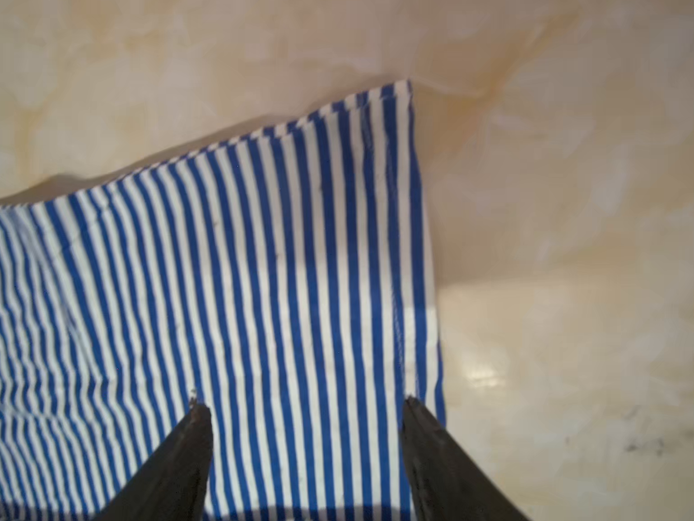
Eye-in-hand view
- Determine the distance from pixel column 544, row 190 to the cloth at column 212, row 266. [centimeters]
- 14.0 cm.
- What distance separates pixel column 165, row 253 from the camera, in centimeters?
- 13.7 cm.
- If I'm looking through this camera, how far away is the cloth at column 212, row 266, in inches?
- 5.4 in.
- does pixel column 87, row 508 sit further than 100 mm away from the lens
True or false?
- True.
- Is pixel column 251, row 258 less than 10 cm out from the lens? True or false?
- False.
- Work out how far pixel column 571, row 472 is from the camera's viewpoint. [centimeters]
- 14.8 cm.
